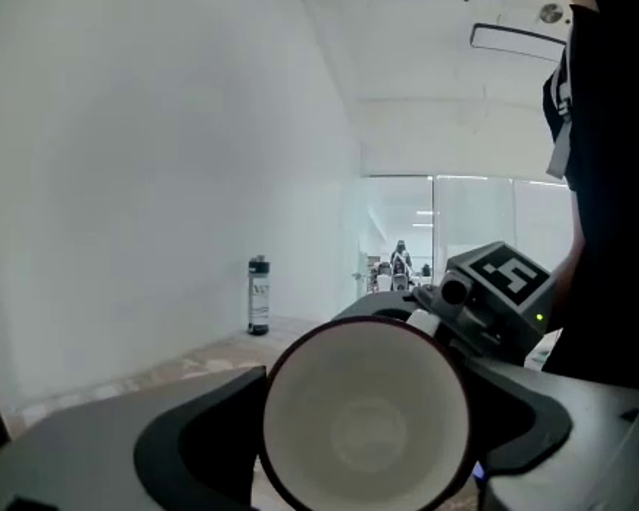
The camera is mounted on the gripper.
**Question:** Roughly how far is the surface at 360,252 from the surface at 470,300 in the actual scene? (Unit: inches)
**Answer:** 86.8 in

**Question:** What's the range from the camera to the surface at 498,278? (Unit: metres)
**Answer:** 0.125 m

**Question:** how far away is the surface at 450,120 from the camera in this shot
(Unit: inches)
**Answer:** 81.9 in

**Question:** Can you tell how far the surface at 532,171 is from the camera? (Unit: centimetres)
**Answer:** 190.8 cm

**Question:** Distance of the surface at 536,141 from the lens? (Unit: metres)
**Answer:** 1.760 m

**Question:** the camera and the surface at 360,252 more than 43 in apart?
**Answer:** Yes

